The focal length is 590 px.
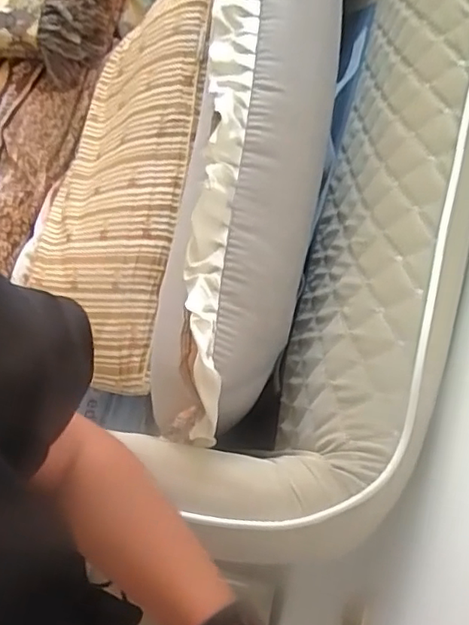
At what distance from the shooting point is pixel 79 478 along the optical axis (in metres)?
0.354

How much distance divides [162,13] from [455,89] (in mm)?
604

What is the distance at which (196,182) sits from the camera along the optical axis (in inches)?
21.29

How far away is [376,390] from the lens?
51.5 cm

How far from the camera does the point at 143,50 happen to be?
1.066 metres

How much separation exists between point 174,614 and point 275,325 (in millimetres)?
292

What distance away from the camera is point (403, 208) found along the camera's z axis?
0.594 metres

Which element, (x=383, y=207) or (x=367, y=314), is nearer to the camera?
(x=367, y=314)

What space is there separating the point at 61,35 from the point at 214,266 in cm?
84.2

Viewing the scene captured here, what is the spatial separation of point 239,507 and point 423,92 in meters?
0.445

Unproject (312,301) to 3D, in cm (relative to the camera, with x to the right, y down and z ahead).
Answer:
(8.1, -0.5, 66.0)

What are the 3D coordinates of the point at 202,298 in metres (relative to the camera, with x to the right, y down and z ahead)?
(-0.029, -0.007, 0.517)

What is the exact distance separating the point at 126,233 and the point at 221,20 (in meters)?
0.360

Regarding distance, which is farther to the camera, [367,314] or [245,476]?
[367,314]

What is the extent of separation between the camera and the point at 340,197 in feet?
2.367

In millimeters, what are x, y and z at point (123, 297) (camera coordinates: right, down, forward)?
(-168, -16, 890)

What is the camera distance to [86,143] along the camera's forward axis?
1.098 metres

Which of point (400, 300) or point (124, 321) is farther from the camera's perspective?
point (124, 321)

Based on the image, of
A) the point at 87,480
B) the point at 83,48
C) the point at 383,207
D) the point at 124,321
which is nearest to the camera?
the point at 87,480

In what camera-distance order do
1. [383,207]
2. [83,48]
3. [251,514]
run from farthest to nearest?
[83,48], [383,207], [251,514]

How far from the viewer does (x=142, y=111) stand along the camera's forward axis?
3.254 feet

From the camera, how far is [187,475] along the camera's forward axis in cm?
48.0

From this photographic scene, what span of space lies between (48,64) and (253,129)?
756 mm
